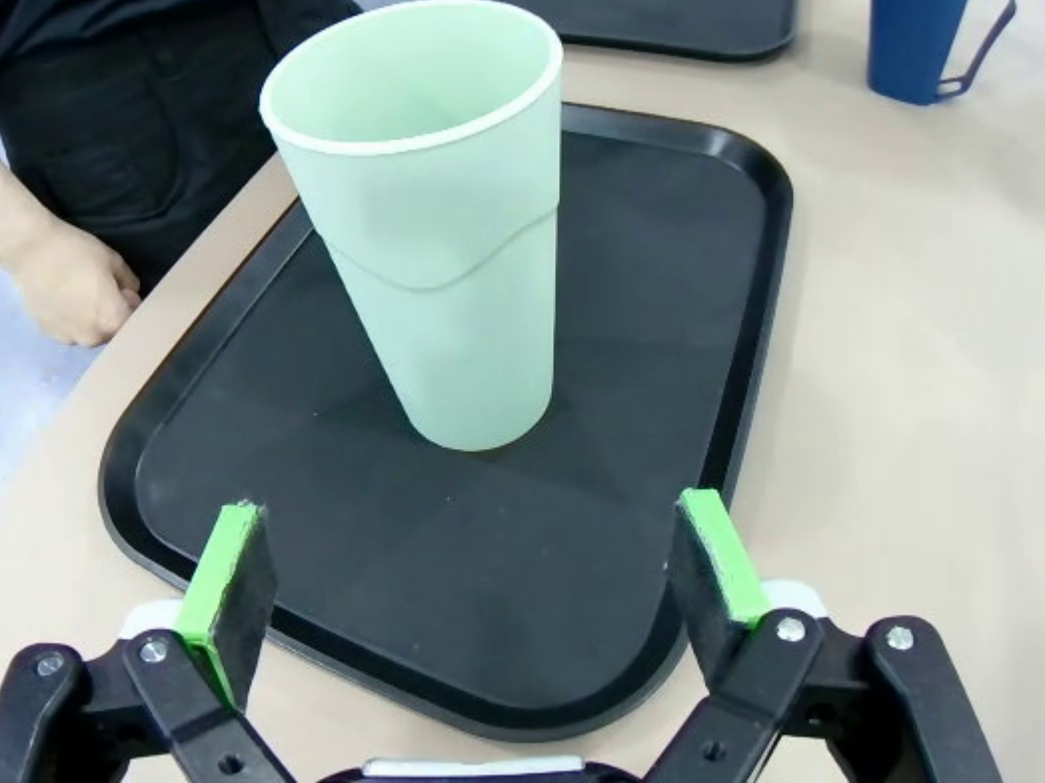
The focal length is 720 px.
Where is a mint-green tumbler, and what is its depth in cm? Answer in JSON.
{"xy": [448, 244], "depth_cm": 19.7}
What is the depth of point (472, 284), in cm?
21.4
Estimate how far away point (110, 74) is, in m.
0.444
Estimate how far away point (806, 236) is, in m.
0.354
